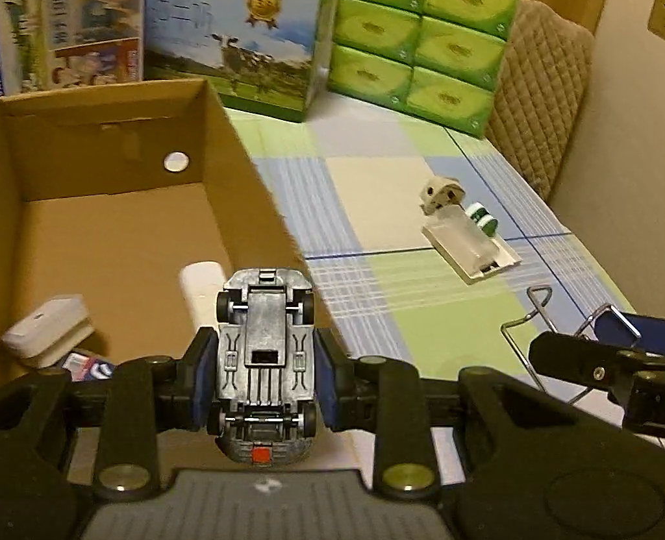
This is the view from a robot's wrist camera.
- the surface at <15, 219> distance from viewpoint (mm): 402
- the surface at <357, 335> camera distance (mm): 420
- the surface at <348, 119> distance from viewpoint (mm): 694
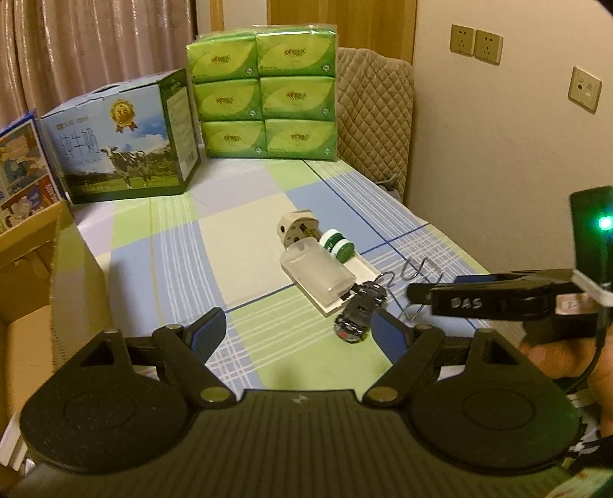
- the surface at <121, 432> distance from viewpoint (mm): 41
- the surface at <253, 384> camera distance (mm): 238
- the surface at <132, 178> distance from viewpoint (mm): 429
